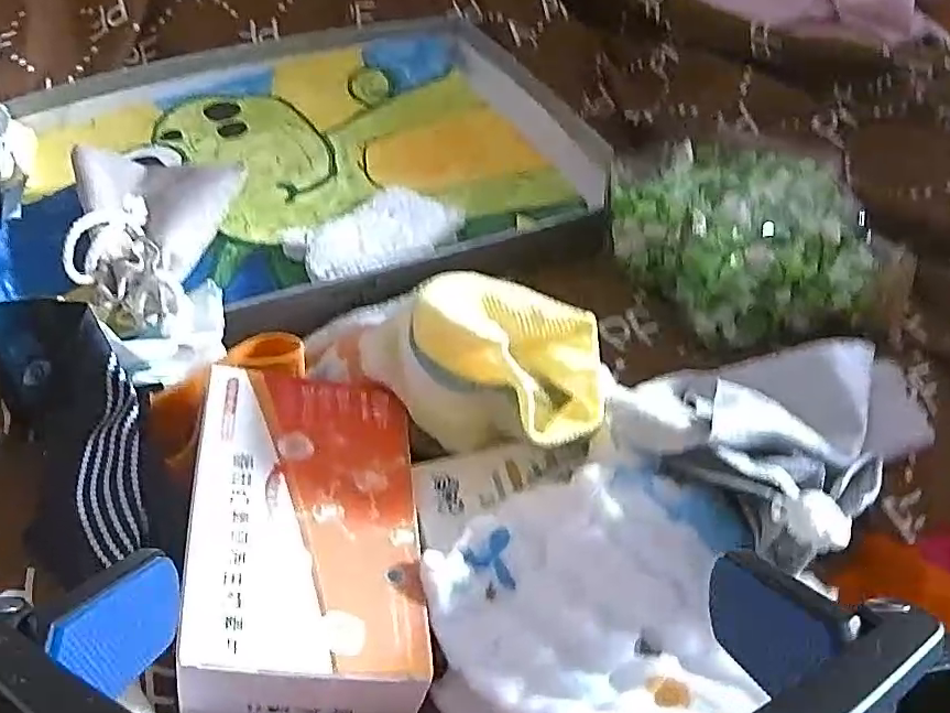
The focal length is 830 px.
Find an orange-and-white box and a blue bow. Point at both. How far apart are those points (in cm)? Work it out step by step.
Orange-and-white box: pixel (302, 546), depth ≈ 25.7 cm
Blue bow: pixel (490, 558), depth ≈ 26.4 cm
Offset in the image plane ≈ 6.1 cm
Depth offset = 26.4 - 25.7 = 0.7 cm
Distance = √(offset in the image plane² + depth offset²) = √(6.1² + 0.7²) = 6.1 cm
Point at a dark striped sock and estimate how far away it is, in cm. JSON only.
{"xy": [95, 446], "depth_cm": 29.8}
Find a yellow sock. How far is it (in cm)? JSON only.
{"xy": [500, 360], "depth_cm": 28.0}
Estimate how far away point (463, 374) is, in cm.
28.5
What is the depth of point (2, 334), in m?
0.31
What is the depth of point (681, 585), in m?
0.25
